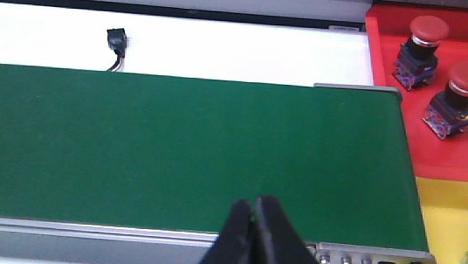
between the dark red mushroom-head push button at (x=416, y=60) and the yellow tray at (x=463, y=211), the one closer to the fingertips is the yellow tray.
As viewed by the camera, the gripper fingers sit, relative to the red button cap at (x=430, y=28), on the left.
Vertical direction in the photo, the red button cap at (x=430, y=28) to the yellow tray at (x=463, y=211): down.
